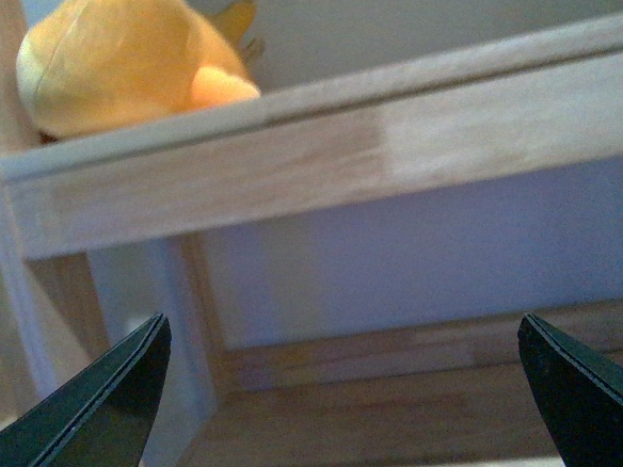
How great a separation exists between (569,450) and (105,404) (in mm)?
85

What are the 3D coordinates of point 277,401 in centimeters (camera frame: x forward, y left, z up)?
(51.4, 4.1, -20.5)

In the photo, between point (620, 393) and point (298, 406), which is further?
point (298, 406)

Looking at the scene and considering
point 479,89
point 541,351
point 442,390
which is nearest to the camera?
point 541,351

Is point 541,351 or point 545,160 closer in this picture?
point 541,351

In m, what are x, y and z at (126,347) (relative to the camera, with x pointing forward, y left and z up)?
(0.085, 0.038, -0.023)

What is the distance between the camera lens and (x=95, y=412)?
6.9 cm

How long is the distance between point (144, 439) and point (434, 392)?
45.9 centimetres

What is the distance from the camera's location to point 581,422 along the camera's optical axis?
0.075 metres

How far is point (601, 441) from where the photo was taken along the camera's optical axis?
71mm

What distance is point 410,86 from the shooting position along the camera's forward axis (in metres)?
0.229

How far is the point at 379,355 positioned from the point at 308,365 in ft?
0.302

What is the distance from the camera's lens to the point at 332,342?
0.548 metres

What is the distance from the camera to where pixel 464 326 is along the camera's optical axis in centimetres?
51.5

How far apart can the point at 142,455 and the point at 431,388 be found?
0.464m

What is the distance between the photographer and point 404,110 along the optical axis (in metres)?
0.229

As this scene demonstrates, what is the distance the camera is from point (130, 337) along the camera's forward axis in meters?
0.090
